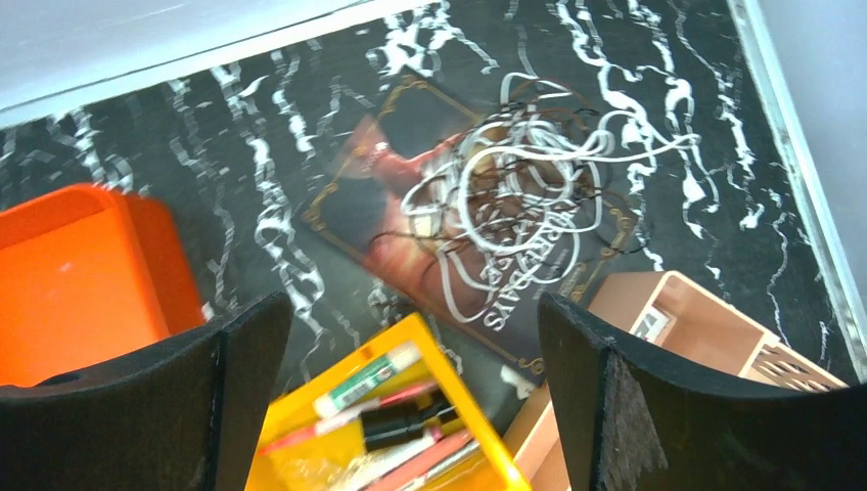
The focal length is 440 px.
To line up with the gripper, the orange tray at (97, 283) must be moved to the right in this image.
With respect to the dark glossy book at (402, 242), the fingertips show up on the right side of the frame.
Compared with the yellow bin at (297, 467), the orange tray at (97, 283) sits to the left in the photo.
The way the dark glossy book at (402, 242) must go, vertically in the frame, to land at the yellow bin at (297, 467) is down.
